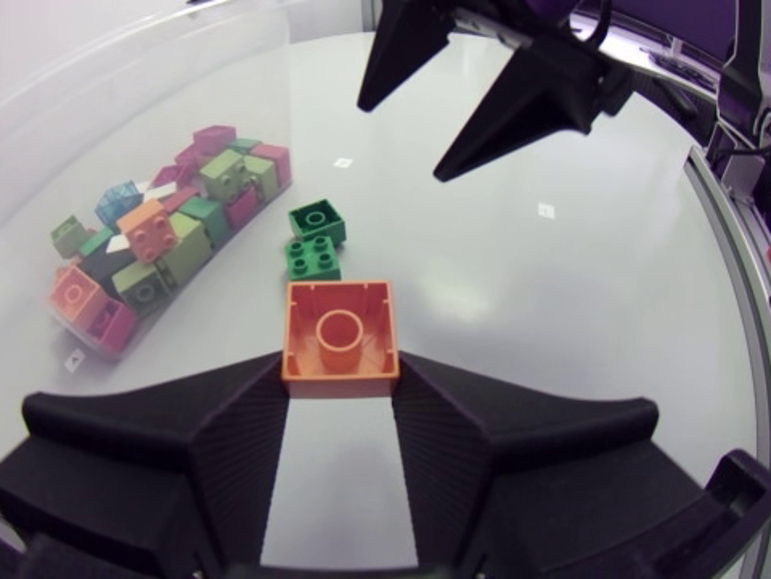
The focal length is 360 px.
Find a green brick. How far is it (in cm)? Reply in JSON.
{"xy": [314, 266], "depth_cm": 22.8}
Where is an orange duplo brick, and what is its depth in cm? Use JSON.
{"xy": [339, 324], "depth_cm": 10.1}
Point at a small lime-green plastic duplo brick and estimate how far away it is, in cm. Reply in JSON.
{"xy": [71, 235], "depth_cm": 15.1}
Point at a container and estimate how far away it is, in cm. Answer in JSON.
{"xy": [121, 168], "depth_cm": 16.5}
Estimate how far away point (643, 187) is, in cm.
29.3
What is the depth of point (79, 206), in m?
0.15
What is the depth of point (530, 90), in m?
0.12
